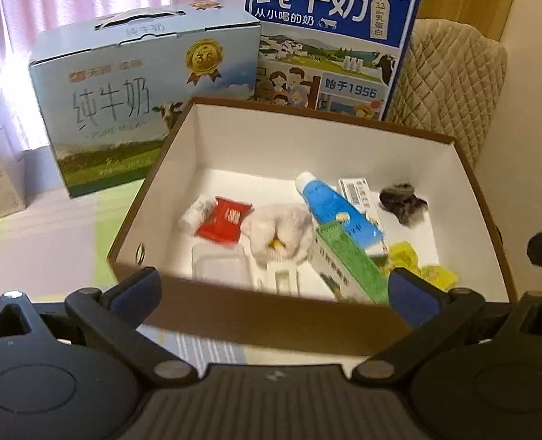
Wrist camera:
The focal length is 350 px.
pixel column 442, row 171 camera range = 41.9 cm
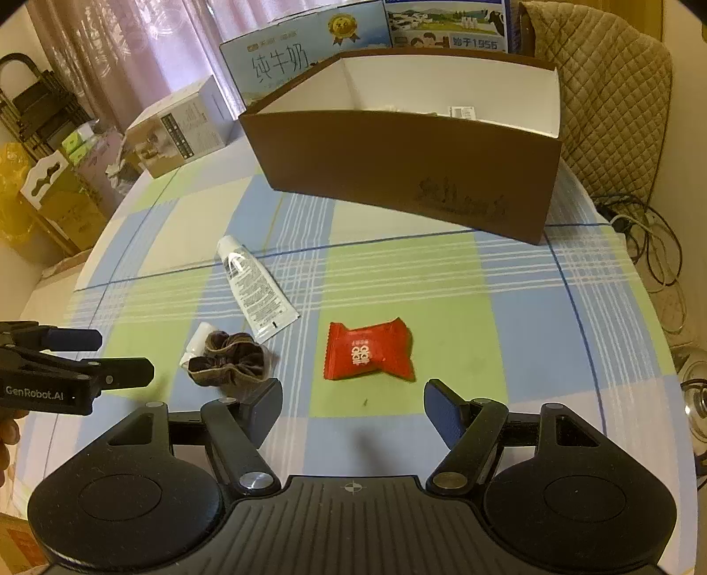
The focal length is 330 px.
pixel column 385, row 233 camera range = 32.9 cm
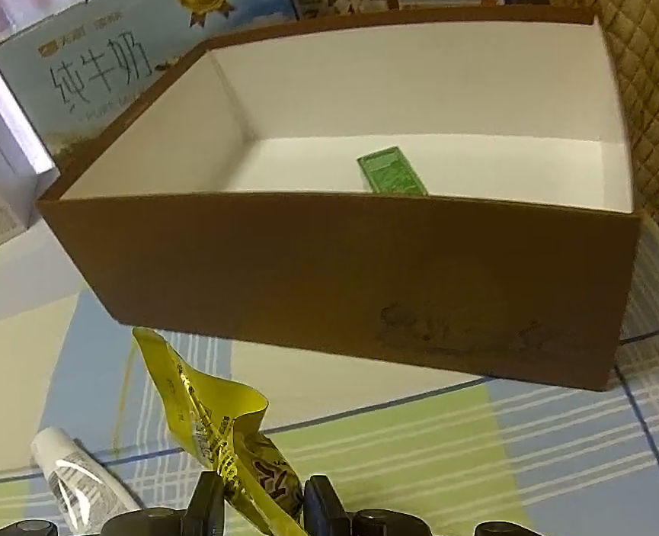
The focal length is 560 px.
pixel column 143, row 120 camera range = 42.2 cm
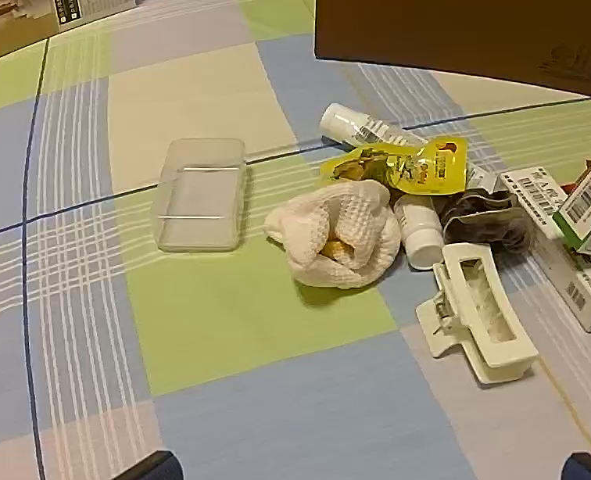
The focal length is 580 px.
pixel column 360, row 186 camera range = 33.8 cm
